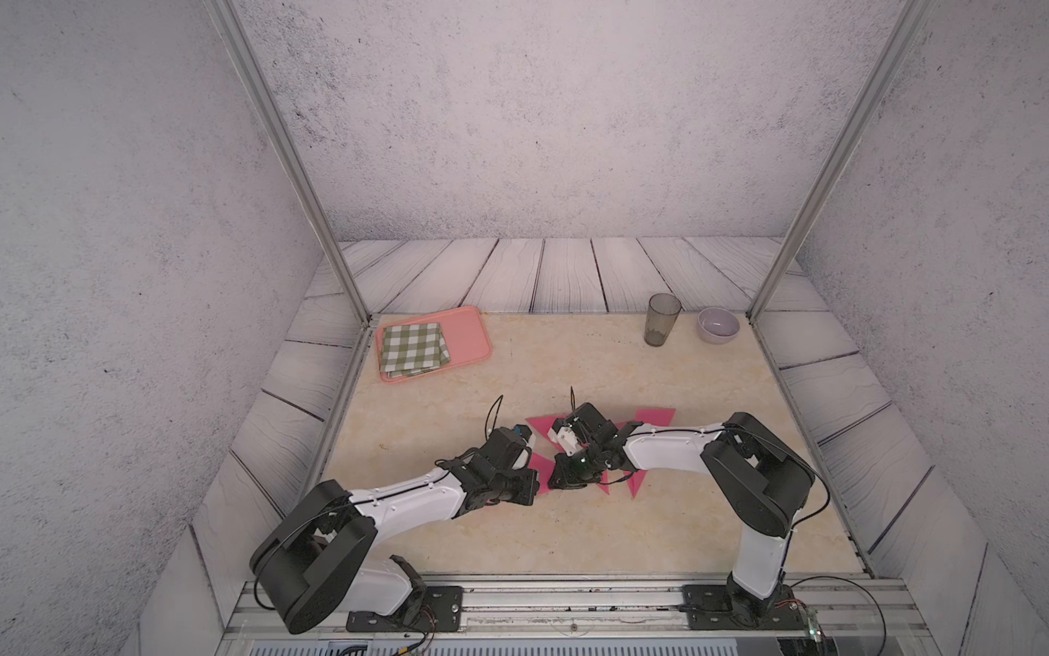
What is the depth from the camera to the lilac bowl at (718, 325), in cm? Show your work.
Opposite edges: (696, 325), (740, 325)
Actual size ~ 11.8 cm
Size in the image = 740 - 696 = 44 px
Focal length ~ 410 px
Depth = focal length * actual size / size in the image = 410 * 11.8 / 44 = 110.0 cm
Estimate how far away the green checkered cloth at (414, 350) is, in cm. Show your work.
Opposite edges: (381, 353), (447, 347)
Actual size ~ 18.2 cm
Size in the image = sqrt((447 - 381)**2 + (353 - 347)**2) = 66 px
Depth = focal length * actual size / size in the image = 410 * 18.2 / 66 = 113.1 cm
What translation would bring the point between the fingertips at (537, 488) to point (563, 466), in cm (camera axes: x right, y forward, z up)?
5.0, -5.3, 6.3
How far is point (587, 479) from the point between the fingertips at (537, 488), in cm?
11.7
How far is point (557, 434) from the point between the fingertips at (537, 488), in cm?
11.8
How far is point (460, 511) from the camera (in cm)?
62.6
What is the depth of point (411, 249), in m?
1.112
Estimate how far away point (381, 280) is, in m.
1.187
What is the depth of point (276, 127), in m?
0.845
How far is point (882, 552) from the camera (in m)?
0.819
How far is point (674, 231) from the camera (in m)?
1.073
